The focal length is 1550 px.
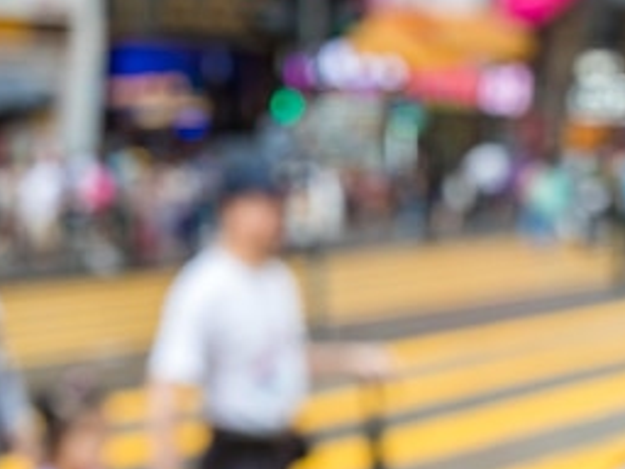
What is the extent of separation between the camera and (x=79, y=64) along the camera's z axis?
1127 inches

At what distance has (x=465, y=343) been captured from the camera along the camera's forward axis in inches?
585

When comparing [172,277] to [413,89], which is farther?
[413,89]

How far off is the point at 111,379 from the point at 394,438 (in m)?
3.19

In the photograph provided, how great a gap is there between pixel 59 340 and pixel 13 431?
9.20m

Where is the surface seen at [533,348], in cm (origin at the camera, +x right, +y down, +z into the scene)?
(206, 107, 1464)

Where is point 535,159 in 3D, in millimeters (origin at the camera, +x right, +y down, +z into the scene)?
(4930, -1634, 35022)

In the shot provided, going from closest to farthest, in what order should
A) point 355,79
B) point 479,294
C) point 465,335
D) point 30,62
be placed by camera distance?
point 465,335
point 479,294
point 30,62
point 355,79

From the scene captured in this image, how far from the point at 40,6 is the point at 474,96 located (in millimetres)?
14725

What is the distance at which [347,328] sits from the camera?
629 inches

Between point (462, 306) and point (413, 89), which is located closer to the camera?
point (462, 306)

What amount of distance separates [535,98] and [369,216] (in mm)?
12642

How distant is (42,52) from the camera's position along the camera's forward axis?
27860 mm

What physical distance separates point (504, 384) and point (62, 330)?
488cm

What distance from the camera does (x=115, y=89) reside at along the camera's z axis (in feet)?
101

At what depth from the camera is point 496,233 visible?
29.9m

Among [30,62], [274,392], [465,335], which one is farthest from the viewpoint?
[30,62]

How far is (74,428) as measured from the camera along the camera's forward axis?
4160mm

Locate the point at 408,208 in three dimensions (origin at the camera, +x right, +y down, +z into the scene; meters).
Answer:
(1.88, -0.49, 30.75)

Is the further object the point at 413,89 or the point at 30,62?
the point at 413,89

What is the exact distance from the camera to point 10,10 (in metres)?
27.2

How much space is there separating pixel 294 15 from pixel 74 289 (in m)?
6.43

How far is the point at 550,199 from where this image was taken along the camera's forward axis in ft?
83.6
